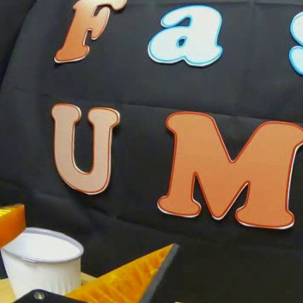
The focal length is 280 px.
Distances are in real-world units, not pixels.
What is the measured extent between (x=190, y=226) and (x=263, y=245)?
0.492 feet

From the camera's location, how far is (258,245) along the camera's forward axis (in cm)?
47.1

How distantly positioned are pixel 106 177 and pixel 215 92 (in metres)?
0.317

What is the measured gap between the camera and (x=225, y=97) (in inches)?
19.38

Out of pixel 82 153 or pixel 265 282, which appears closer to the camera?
pixel 265 282

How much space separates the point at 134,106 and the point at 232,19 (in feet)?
0.961

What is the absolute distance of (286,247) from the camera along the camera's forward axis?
449mm

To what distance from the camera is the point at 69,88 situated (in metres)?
0.662

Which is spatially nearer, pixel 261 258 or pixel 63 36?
pixel 261 258

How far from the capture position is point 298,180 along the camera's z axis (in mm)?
439

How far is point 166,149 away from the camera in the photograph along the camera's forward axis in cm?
54.5

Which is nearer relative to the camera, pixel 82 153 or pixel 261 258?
pixel 261 258

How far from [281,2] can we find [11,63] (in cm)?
79.9

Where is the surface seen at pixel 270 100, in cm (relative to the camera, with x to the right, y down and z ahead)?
(21.4, -10.4, 45.6)

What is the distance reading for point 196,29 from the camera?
516 mm

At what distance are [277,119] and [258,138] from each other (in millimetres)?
53

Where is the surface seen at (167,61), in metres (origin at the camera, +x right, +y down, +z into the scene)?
(0.027, -0.208, 0.540)

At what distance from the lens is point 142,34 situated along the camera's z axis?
0.577m

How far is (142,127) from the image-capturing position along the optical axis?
56.9cm

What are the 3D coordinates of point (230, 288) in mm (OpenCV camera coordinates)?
(136, 326, 492)

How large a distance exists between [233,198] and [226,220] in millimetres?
53
